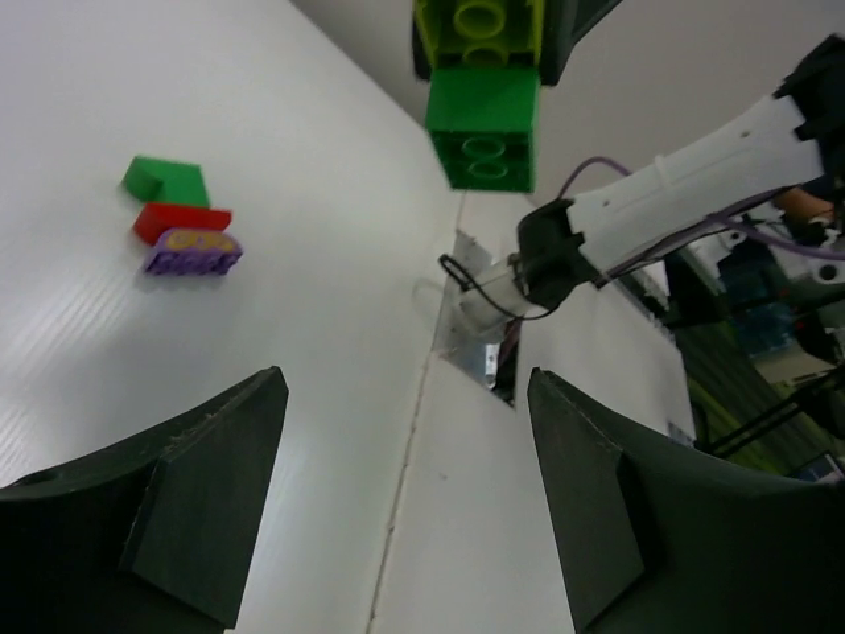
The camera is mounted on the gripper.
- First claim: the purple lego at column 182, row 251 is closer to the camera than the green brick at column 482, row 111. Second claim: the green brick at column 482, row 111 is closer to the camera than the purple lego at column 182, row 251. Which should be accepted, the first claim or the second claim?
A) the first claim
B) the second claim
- B) the second claim
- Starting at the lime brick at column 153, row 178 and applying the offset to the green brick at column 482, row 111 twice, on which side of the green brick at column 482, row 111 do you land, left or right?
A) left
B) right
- B) right
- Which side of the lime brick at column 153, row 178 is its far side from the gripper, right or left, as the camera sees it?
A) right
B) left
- B) left
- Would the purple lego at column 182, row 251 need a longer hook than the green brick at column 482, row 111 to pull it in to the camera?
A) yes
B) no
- A) yes
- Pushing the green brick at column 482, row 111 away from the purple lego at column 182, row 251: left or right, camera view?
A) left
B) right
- B) right
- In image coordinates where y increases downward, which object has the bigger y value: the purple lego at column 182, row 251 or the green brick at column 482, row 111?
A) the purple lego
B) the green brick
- A) the purple lego
